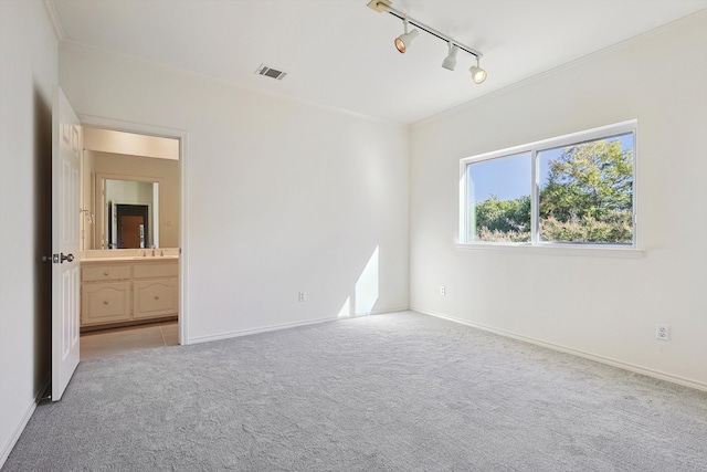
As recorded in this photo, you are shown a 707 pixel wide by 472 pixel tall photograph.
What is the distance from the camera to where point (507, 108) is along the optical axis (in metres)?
3.81

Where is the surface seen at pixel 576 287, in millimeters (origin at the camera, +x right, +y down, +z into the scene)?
(2049, 478, 3221)

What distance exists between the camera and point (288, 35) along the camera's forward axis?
280 cm

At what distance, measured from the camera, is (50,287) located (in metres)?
2.69

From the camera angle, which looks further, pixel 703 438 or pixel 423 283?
pixel 423 283

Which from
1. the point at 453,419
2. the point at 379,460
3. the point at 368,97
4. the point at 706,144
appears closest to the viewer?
the point at 379,460

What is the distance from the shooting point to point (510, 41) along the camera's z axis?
287 cm

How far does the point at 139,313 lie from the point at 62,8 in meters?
3.22

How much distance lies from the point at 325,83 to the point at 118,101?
1936 mm

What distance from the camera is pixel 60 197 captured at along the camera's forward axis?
2299 millimetres

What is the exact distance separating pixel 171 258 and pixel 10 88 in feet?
9.75

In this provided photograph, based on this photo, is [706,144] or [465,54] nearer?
[706,144]

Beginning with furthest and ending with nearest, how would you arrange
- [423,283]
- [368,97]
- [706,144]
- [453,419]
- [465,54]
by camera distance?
[423,283] → [368,97] → [465,54] → [706,144] → [453,419]

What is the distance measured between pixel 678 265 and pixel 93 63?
16.5 feet

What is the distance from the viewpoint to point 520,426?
6.62 feet

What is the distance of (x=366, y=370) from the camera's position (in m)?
2.82

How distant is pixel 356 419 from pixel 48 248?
2.51m

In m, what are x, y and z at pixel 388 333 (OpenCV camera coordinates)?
(0.39, 1.09, 3.91)

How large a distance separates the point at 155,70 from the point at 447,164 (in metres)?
3.39

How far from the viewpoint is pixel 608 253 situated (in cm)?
299

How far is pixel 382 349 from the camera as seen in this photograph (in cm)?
334

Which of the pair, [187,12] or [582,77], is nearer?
[187,12]

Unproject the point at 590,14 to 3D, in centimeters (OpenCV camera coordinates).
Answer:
(171, -159, 252)
